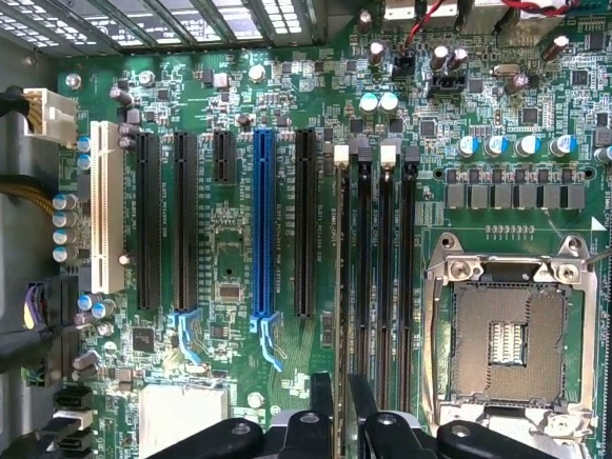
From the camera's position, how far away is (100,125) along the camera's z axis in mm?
204

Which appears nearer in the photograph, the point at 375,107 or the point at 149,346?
the point at 375,107

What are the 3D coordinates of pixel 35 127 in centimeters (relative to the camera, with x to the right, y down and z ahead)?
(-12.9, -4.8, 19.5)

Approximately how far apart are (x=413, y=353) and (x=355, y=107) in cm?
12.3

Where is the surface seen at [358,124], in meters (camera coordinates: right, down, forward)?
(0.026, -0.051, 0.201)

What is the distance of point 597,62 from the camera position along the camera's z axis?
0.186 metres

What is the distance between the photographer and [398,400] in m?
0.201

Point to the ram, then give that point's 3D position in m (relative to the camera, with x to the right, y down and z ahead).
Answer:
(341, 288), at (0.017, 0.028, 0.197)

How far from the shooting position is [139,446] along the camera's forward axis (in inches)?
8.26

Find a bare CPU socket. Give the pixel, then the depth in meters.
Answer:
(508, 335), 0.194 meters

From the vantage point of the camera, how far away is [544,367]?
192mm

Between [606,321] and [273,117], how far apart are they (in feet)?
0.605

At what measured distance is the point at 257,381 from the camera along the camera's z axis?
213mm

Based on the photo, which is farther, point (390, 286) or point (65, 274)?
point (65, 274)

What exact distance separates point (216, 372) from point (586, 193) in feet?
0.653

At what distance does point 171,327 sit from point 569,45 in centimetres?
23.7

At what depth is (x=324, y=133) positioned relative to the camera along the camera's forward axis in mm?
204

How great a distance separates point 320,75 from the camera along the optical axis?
204mm

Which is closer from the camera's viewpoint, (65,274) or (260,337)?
(260,337)
